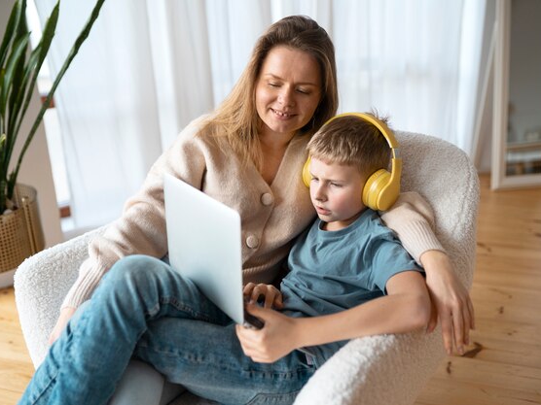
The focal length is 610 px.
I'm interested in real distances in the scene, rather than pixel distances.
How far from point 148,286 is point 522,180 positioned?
2.59 m

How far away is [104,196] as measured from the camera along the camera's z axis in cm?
267

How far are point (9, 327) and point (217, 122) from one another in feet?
3.99

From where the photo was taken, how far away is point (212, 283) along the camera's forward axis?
3.71ft

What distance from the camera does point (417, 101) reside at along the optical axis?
3276 mm

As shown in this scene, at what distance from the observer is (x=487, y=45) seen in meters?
3.30

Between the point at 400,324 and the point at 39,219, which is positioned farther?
the point at 39,219

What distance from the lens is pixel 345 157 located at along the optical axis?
1.30 meters

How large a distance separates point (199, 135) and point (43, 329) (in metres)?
0.58

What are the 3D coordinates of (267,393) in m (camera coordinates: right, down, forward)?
(-0.01, 0.38, 1.20)

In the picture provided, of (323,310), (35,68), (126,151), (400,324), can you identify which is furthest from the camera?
(126,151)

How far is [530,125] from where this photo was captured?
3196 mm

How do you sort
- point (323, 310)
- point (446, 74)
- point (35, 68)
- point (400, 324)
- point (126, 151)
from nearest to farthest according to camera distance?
point (400, 324)
point (323, 310)
point (35, 68)
point (126, 151)
point (446, 74)

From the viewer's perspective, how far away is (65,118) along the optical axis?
8.09 ft

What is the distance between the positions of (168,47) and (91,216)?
803mm

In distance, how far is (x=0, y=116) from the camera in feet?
6.26

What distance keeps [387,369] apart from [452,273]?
0.79 ft

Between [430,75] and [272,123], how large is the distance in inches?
78.8

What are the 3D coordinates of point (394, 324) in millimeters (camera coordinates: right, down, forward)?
(224, 221, 1100)

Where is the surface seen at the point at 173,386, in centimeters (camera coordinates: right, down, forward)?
(-20, 38, 127)

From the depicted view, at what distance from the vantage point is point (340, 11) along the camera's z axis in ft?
9.78

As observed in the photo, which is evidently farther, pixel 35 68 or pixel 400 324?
pixel 35 68

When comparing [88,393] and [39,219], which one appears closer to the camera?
[88,393]
